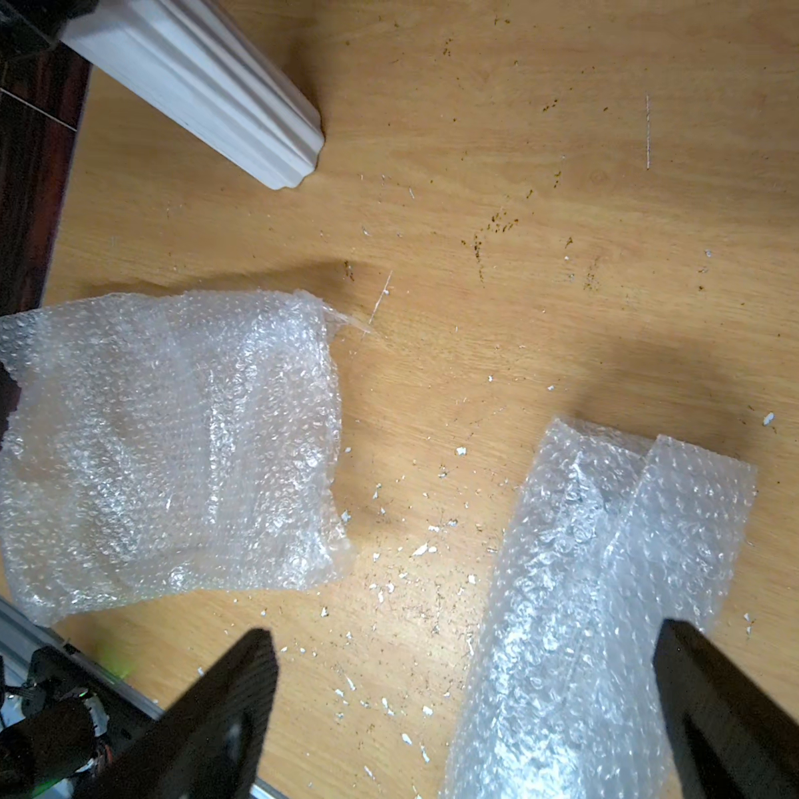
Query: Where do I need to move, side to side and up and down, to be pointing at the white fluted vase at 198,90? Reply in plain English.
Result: About 17.8 centimetres to the left and 12.6 centimetres up.
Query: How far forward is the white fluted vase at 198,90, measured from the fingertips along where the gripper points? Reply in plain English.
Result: Roughly 29.5 centimetres.
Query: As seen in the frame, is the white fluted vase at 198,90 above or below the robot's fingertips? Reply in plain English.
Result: The white fluted vase at 198,90 appears above the robot's fingertips in the frame.
